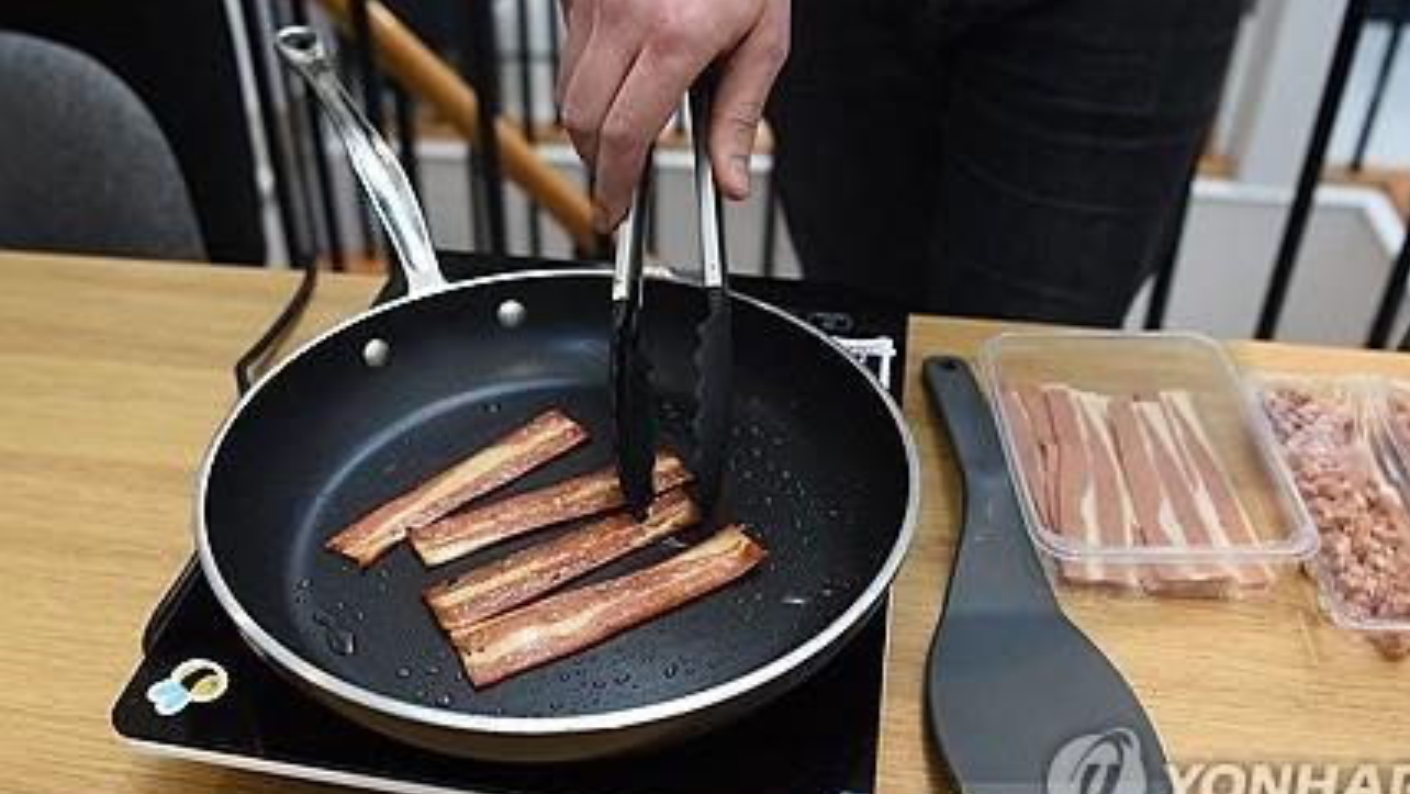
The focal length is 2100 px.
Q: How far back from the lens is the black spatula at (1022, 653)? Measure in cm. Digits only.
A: 88.6
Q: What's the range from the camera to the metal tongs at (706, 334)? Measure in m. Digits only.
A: 0.876
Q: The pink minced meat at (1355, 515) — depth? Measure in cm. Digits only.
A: 97.0
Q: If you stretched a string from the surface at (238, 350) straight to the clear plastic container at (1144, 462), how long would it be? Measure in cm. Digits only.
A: 46.0
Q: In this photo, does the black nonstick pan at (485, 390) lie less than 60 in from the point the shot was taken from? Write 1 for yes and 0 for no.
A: 1
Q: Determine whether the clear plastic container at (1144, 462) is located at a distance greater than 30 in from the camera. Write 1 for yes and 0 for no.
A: 1
